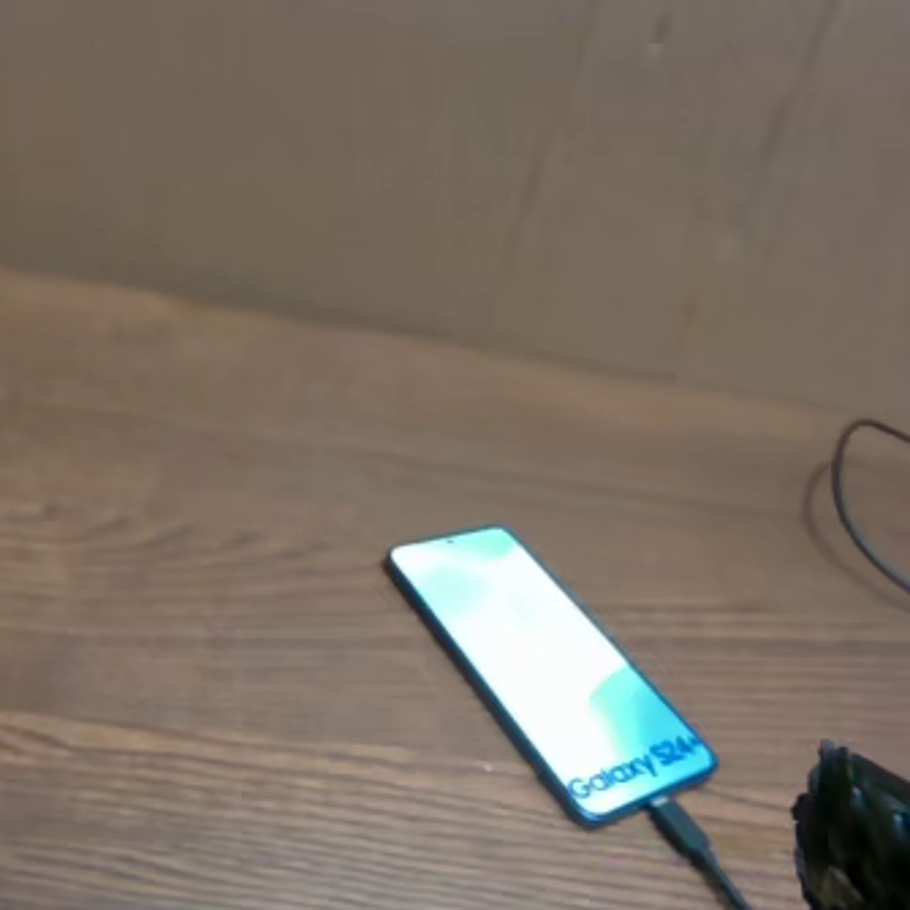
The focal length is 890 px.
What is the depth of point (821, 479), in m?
0.590
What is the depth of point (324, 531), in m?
0.444
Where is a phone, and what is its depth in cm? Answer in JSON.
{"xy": [615, 751], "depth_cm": 35.4}
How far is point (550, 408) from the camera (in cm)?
59.4
